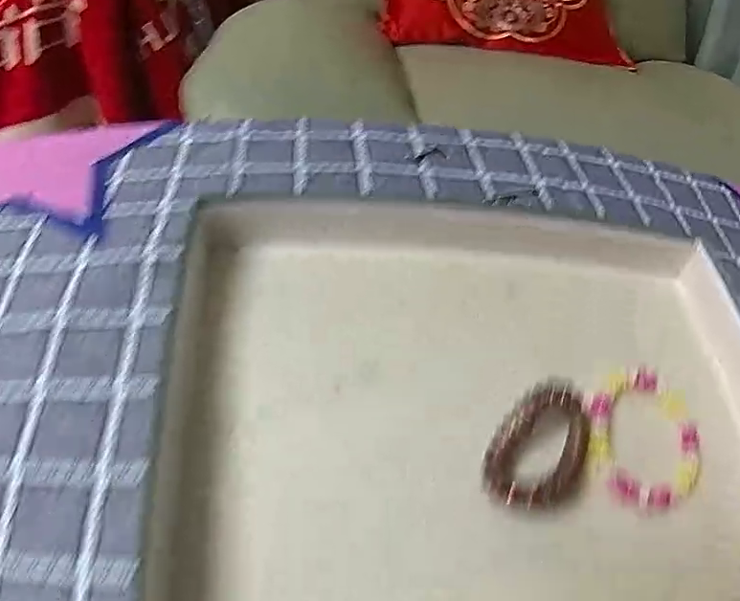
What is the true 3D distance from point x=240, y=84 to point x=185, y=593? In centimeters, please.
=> roughly 52.9 centimetres
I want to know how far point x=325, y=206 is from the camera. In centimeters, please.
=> roughly 29.7 centimetres
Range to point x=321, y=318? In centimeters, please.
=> roughly 27.9 centimetres
